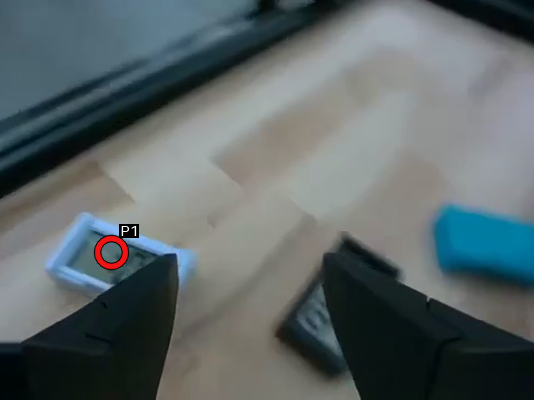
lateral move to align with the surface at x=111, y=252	left: 6.2 cm
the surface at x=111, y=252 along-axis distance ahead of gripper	5.8 cm
